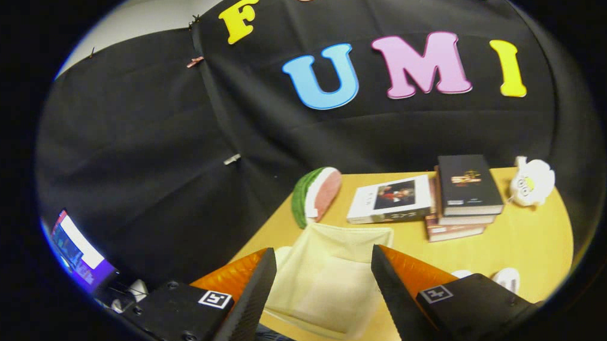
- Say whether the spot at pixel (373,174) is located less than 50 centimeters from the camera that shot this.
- no
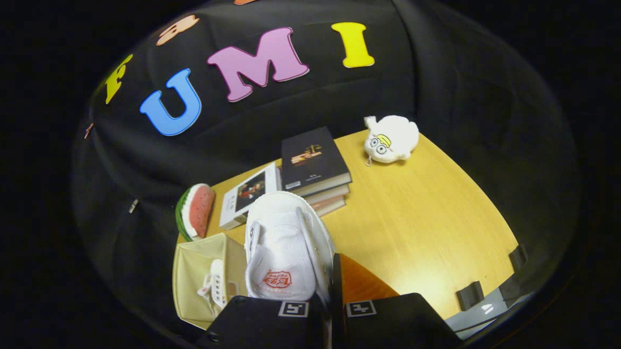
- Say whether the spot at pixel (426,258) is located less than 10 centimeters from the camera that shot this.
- no
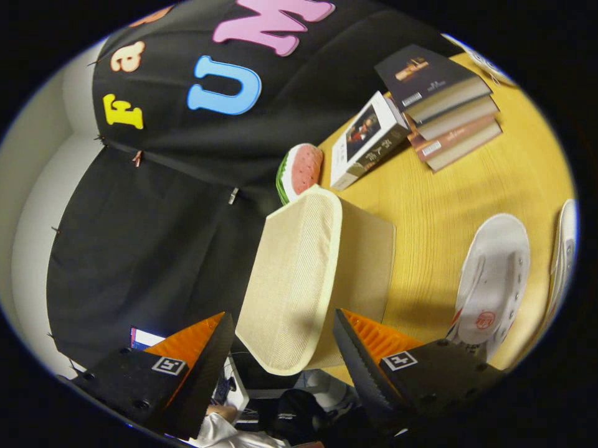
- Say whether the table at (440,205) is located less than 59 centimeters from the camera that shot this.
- yes
